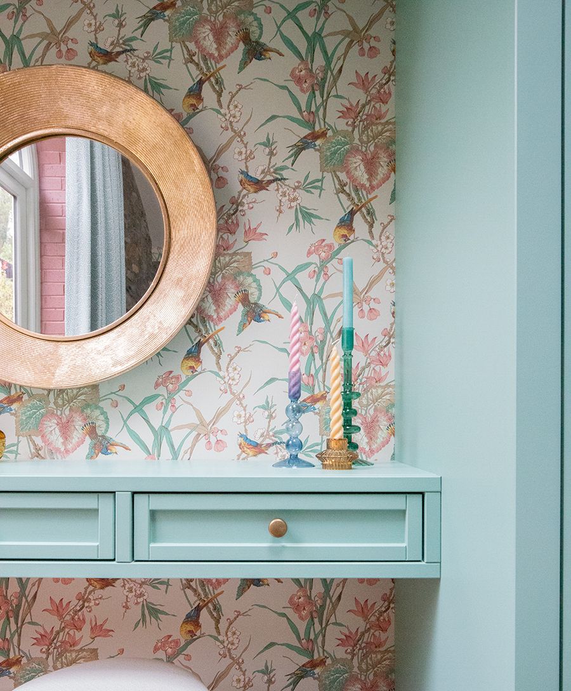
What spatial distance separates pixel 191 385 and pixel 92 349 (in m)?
0.27

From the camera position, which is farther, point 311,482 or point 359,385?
point 359,385

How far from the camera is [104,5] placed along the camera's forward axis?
1.69 m

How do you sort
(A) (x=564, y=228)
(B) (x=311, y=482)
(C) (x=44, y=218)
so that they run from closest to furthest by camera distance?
(A) (x=564, y=228)
(B) (x=311, y=482)
(C) (x=44, y=218)

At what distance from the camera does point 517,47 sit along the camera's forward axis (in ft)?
2.93

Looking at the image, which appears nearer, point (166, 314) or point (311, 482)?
point (311, 482)

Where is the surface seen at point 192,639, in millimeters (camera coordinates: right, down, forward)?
(-251, 793, 1689)

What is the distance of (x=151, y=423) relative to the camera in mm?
1684

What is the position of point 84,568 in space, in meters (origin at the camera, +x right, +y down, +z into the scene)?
(-0.41, 0.45, 1.27)

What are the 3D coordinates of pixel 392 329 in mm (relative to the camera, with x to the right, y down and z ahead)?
(293, -43, 1717)

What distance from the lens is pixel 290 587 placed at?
1698 millimetres

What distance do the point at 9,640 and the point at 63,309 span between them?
0.90 m

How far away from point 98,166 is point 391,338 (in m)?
0.90

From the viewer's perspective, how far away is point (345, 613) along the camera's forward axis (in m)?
1.70

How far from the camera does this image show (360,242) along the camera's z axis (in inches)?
67.4

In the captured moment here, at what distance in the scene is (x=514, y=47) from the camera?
0.90m

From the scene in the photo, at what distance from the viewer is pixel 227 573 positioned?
1276 millimetres

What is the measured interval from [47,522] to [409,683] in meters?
0.95

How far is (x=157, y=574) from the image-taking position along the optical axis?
1272 mm

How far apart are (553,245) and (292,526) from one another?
2.45 ft

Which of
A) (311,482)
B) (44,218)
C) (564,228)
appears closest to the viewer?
(564,228)

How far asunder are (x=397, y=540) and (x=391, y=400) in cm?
49

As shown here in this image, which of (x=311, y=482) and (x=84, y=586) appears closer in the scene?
(x=311, y=482)
